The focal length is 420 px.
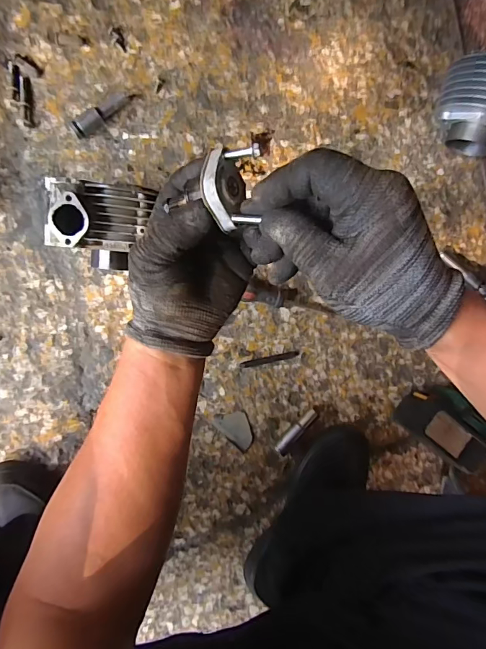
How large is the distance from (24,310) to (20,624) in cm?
36.5

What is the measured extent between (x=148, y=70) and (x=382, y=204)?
17.34 inches

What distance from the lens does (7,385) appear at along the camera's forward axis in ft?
1.729

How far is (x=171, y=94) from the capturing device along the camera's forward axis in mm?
525

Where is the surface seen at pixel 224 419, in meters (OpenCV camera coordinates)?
(-0.025, 0.131, 0.575)

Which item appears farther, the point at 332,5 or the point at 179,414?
the point at 332,5

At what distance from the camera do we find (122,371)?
314 millimetres

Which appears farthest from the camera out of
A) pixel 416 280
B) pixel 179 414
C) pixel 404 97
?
pixel 404 97

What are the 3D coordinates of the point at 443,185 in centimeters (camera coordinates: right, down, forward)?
(28.2, -19.4, 58.7)

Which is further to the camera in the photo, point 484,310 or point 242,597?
point 242,597

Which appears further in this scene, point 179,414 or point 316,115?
point 316,115

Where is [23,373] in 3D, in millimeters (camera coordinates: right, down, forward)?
(-279, 62, 530)

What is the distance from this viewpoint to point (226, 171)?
269 millimetres

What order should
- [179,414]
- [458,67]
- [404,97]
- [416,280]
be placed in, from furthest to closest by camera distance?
[404,97]
[458,67]
[179,414]
[416,280]

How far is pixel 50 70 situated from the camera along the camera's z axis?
19.80 inches

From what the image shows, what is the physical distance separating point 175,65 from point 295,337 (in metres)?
0.383

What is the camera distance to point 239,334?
568 mm

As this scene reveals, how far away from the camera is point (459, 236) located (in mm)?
598

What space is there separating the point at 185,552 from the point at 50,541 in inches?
13.92

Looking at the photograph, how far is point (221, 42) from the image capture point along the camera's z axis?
0.530m

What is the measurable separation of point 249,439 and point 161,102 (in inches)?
17.96

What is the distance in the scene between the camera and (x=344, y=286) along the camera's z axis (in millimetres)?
231

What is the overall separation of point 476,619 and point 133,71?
0.618 metres
